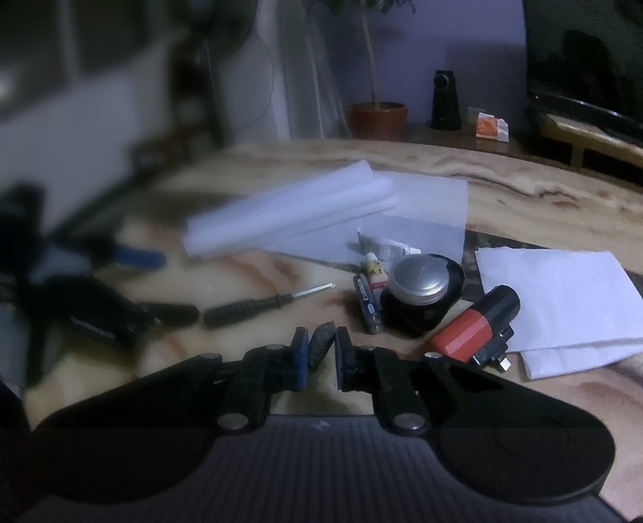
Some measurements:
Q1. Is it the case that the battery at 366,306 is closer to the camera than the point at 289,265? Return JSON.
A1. {"result": true}

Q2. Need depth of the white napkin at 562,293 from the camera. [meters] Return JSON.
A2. {"result_m": 0.175}

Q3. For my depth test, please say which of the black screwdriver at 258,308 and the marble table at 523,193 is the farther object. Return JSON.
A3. {"result": "marble table"}

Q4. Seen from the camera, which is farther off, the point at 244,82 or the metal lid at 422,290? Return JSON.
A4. {"result": "point at 244,82"}

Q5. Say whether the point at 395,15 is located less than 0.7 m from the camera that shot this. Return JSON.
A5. {"result": false}

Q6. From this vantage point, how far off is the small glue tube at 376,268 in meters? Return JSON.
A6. {"result_m": 0.233}

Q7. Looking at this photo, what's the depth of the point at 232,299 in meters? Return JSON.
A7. {"result_m": 0.243}

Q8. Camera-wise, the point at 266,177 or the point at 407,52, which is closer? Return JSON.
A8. {"result": "point at 266,177"}

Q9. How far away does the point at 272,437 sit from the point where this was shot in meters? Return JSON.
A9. {"result_m": 0.051}

